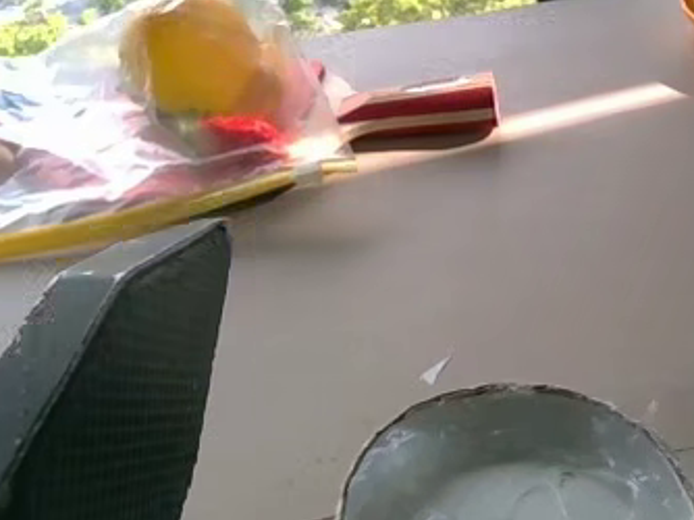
If I'm looking through this camera, how far away is point column 599, row 277 (centimeters)? -> approx. 30.4 centimetres
Please tell me the depth of point column 647, row 105 as seen from the camera. I need it in centimeters. -> approx. 41.6 centimetres
quick check: point column 557, row 448 or point column 215, row 44 closer to cam? -> point column 557, row 448
Looking at this photo, what's the depth of point column 520, row 127 (centimeters)? -> approx. 41.8 centimetres
Please give distance of point column 647, row 105 from point column 368, row 192. I need it in centimeters. -> approx. 15.9 centimetres
Need depth of point column 368, row 192 from the camera. I need it in centimeters. -> approx. 39.0 centimetres
distance from camera to point column 499, row 196 (centimeters)? -> approx. 36.8 centimetres
